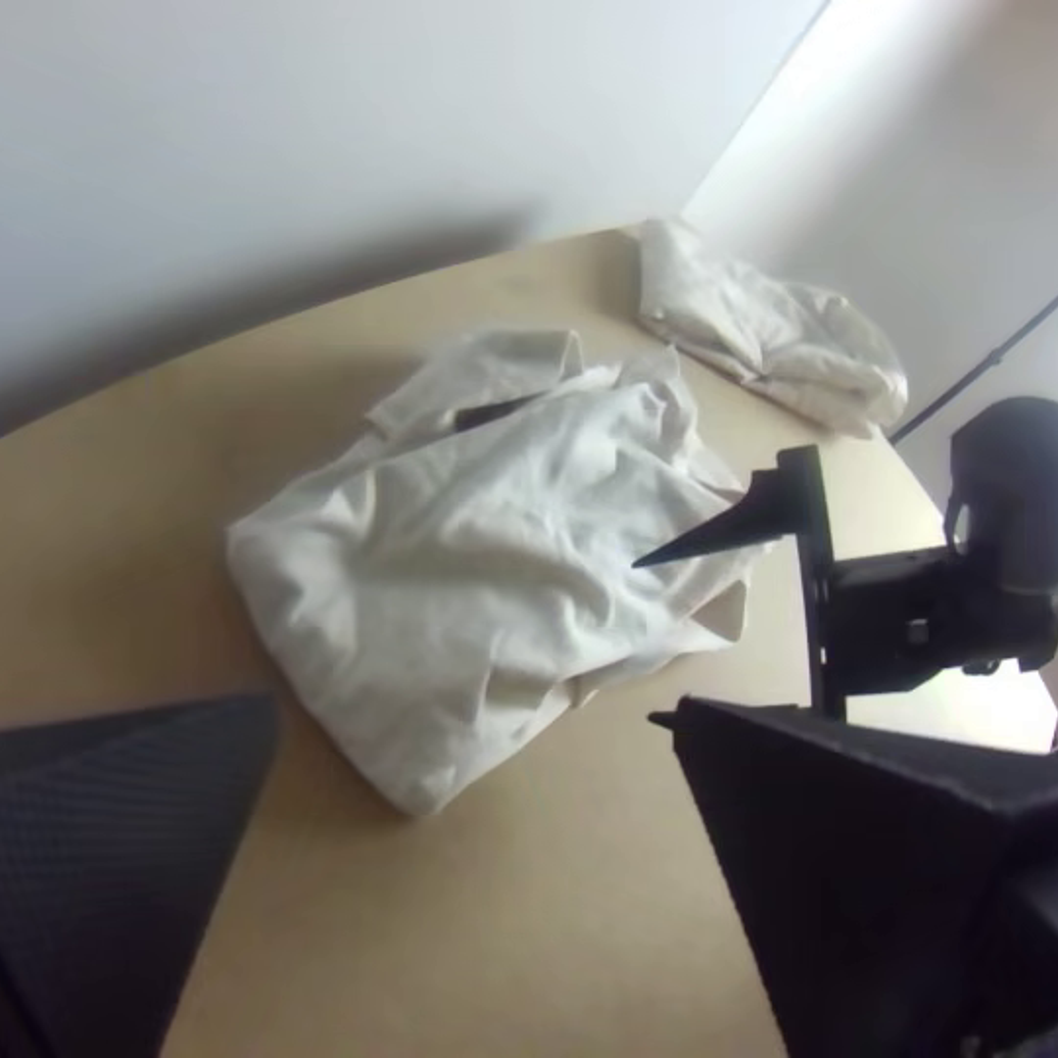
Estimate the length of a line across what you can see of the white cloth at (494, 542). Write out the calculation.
Real size ≈ 20.7 cm
Endpoints: (405, 385), (584, 700)
Size in pixels = √((584 - 405)² + (700 - 385)²) = 362 px
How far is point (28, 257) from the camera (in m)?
0.347
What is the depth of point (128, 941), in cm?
6.0
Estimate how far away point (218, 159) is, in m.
0.397
